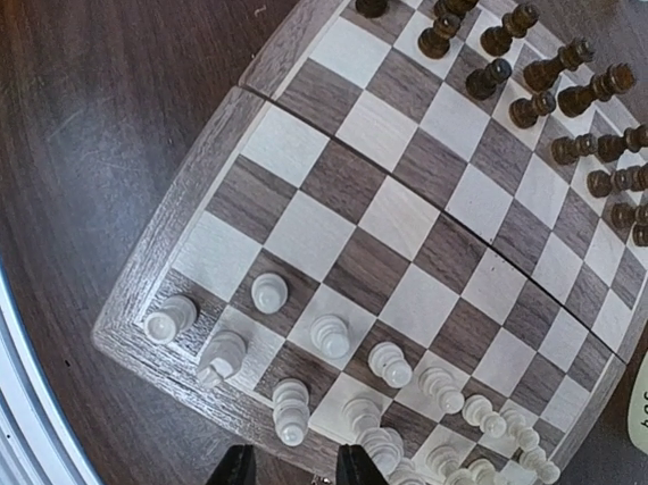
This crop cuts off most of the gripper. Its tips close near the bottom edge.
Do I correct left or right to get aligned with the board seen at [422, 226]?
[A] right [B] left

[A]

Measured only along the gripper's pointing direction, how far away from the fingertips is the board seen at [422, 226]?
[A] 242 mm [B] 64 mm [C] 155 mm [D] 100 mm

[D]

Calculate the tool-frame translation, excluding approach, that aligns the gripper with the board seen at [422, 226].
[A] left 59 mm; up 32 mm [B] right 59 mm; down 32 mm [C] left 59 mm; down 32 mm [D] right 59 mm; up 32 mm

[D]

